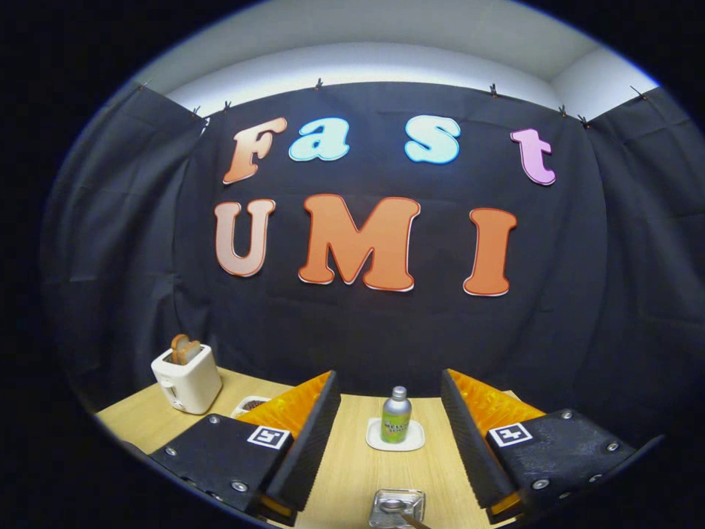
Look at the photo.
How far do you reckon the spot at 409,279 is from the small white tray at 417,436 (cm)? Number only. 49.8
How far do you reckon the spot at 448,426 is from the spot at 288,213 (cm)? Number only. 86.5
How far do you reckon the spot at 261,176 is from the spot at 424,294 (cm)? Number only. 73.5
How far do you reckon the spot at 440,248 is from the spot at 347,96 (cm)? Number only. 76.2
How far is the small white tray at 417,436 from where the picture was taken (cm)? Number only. 42.4
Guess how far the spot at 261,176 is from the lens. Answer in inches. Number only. 31.5
